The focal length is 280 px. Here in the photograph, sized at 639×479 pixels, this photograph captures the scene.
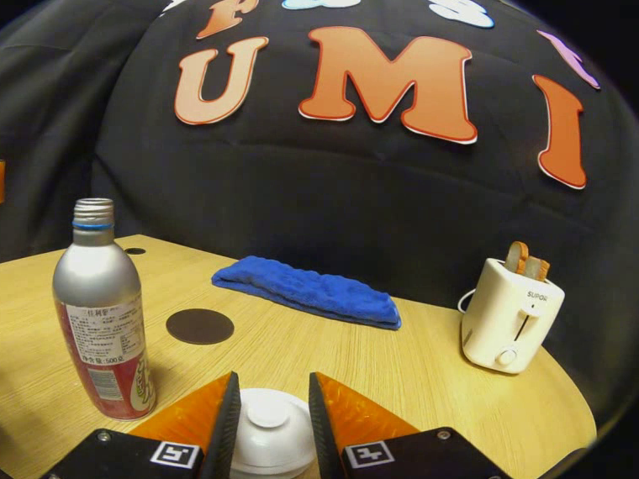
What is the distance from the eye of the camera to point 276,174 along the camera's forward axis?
597 mm

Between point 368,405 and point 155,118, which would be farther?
point 155,118

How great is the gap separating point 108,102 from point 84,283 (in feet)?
3.565

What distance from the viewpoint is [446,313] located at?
0.538 metres

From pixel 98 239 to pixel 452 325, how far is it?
22.74 inches

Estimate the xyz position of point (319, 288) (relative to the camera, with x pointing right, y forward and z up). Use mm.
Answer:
(2, 519, -108)

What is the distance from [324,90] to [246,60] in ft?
0.859

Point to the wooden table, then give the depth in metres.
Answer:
[404, 371], 0.309 metres

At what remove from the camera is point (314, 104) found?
1.770ft

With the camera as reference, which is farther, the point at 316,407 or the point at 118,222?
the point at 118,222

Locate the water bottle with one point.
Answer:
(102, 313)

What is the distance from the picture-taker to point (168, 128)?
0.649 meters

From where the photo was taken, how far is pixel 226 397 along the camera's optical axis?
105mm

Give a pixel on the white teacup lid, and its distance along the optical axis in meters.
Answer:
[270,434], 0.115 meters

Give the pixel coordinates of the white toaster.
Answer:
(509,316)

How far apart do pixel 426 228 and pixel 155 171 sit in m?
0.760

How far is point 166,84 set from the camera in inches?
24.82

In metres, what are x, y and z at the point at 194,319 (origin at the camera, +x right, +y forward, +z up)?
(-0.179, 0.344, -0.132)

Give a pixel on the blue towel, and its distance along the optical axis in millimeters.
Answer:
[307,291], 480 millimeters

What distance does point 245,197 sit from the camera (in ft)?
2.062

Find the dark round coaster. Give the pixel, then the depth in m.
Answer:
(200, 326), 0.330 m

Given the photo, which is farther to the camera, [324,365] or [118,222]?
[118,222]

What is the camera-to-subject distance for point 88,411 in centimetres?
12.0
